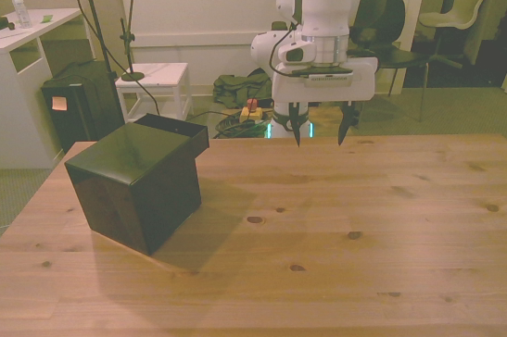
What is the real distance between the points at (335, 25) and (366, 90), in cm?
14.0
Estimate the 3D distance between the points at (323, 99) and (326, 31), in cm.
13.0
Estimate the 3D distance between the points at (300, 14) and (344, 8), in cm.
9.0
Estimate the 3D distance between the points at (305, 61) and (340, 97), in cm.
10.4
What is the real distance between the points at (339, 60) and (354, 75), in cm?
5.1
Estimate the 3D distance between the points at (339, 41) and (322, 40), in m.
0.031
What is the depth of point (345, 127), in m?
0.734
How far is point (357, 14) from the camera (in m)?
0.694
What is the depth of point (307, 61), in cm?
65.8
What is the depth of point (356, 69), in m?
0.676
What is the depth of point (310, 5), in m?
0.621
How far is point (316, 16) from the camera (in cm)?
62.4
